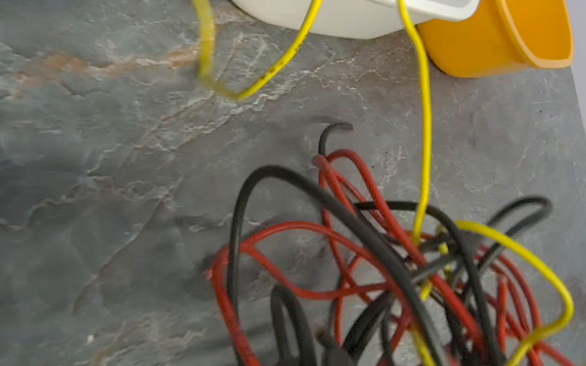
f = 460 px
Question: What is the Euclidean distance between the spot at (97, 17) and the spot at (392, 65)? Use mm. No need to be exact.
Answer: 191

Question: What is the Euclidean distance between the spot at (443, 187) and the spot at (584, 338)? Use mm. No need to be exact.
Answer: 269

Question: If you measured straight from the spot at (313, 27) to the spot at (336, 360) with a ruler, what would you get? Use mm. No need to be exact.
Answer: 158

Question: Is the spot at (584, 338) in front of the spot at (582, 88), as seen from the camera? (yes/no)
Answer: Yes.

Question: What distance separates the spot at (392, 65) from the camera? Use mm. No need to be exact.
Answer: 295

